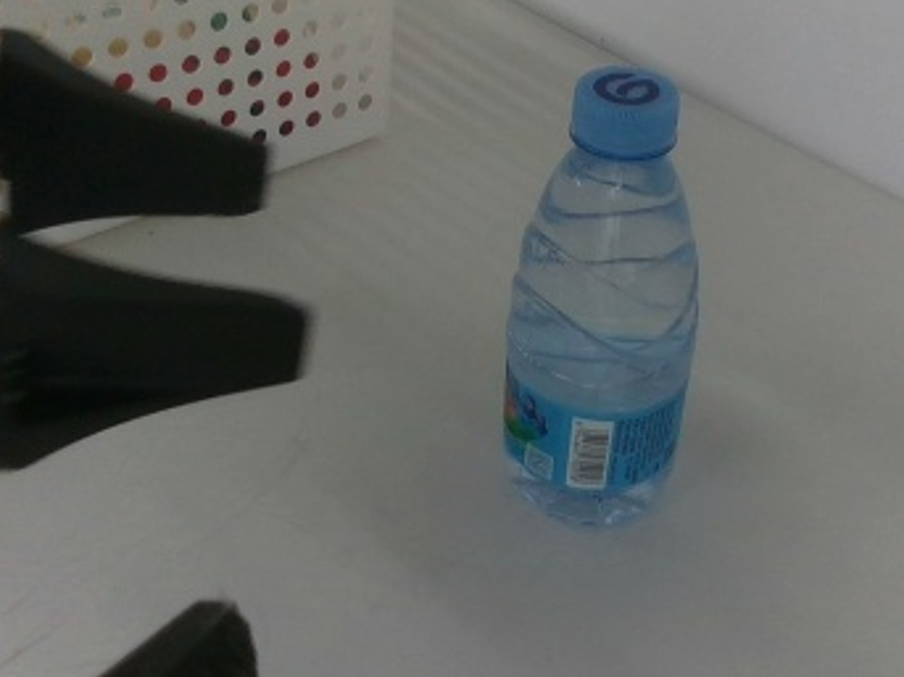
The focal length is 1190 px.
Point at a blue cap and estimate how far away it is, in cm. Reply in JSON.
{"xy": [623, 127], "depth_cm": 33.9}
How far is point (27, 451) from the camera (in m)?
0.266
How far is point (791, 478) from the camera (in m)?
0.462
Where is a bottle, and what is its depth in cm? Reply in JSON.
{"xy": [604, 280], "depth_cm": 36.6}
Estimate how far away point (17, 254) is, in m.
0.253
